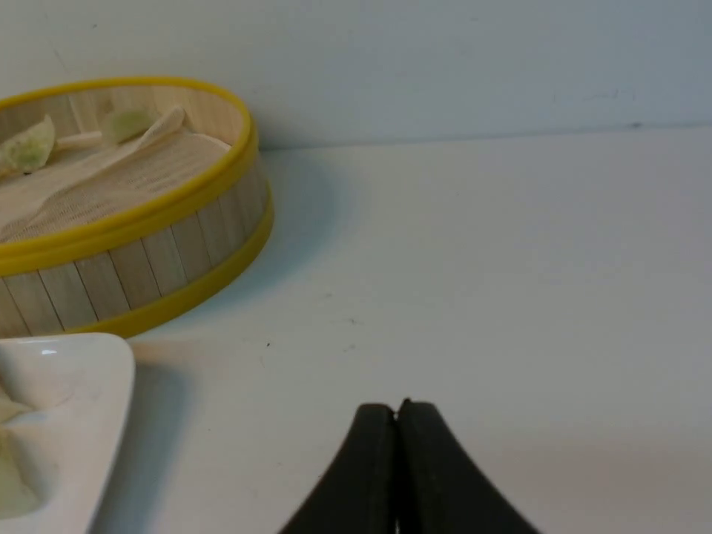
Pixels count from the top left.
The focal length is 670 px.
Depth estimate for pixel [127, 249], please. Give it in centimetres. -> That's 35.8 cm.
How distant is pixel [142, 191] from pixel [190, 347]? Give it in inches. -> Estimated: 5.8 in.
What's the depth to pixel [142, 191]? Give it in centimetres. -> Approximately 46.8 cm.
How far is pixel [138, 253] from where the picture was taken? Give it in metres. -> Close to 0.363 m.
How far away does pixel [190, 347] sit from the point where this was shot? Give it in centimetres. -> Maybe 37.2 cm.
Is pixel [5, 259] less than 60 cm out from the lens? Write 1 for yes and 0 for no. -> 1
